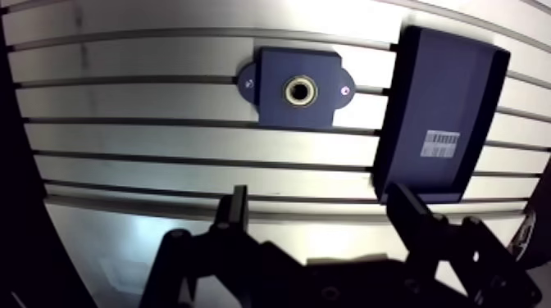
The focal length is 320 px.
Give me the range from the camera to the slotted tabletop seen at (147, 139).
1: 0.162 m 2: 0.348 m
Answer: 2
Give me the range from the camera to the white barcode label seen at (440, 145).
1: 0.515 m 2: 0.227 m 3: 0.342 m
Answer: 3
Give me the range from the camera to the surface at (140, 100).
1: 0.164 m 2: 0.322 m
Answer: 2
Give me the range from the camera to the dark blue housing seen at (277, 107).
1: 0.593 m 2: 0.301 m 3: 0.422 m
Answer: 2
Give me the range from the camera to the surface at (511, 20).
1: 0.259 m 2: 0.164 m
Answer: 1
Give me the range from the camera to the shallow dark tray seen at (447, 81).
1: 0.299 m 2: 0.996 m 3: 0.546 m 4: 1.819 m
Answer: 1
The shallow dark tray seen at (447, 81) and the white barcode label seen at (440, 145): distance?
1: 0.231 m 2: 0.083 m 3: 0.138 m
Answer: 2
